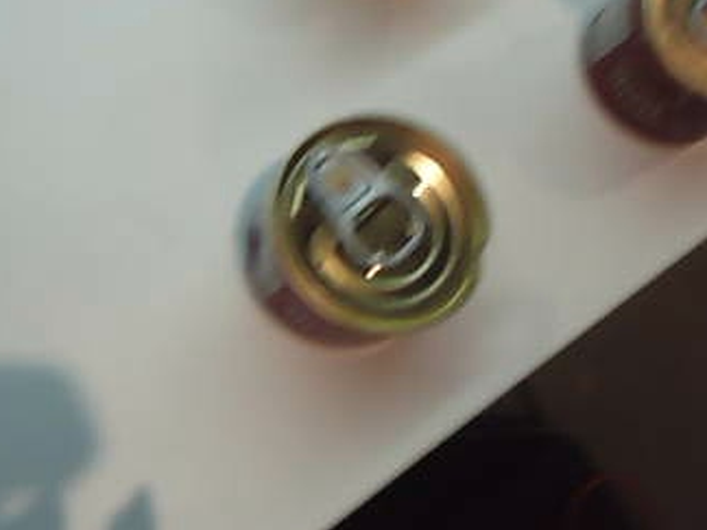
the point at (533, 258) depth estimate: 11.0 in
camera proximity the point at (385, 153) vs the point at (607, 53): the point at (385, 153)
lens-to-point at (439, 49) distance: 11.3 in
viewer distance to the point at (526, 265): 11.0 in
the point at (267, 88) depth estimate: 10.6 in
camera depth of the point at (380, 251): 9.1 in
